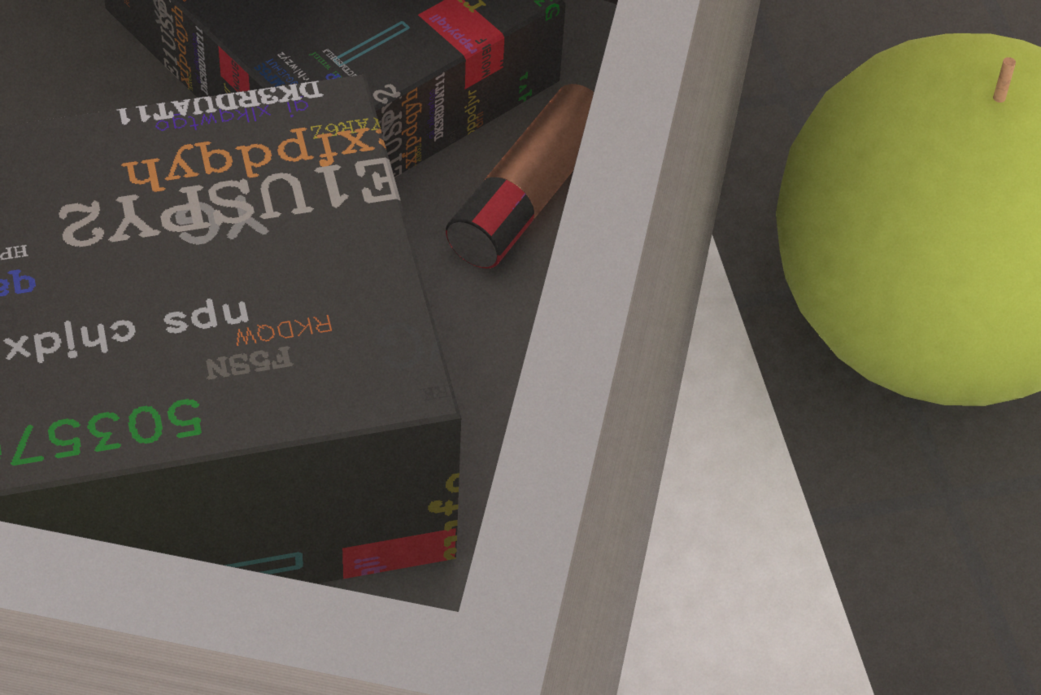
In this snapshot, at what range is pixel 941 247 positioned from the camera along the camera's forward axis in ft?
1.545

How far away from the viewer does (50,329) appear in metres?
0.457

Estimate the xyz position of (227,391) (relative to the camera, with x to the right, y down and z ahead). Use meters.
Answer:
(-0.055, 0.008, 0.450)

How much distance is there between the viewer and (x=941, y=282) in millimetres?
473

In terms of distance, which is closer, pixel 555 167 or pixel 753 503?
pixel 753 503

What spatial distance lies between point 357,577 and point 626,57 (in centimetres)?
23.1

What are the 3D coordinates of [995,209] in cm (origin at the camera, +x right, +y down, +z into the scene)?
(9.3, -2.7, 46.9)

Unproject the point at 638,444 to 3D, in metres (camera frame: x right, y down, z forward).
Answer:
(0.017, 0.014, 0.342)

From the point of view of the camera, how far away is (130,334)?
0.457m

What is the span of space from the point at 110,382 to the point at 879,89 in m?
0.165

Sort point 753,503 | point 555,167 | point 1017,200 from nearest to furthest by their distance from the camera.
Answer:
point 1017,200
point 753,503
point 555,167

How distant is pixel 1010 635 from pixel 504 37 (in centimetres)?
17.4

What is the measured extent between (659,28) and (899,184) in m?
0.208

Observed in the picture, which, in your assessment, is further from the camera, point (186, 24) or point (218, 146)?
point (186, 24)

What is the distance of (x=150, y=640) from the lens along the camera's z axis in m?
0.223

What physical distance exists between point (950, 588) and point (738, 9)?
13.5 centimetres

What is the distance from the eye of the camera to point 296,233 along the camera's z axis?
475 mm

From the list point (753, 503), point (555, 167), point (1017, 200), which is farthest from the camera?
point (555, 167)

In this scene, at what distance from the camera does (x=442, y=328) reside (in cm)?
52.4

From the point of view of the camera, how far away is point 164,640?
222 mm

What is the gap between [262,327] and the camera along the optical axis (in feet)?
1.507

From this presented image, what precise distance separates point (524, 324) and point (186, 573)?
0.302 m

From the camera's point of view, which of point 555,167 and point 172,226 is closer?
point 172,226
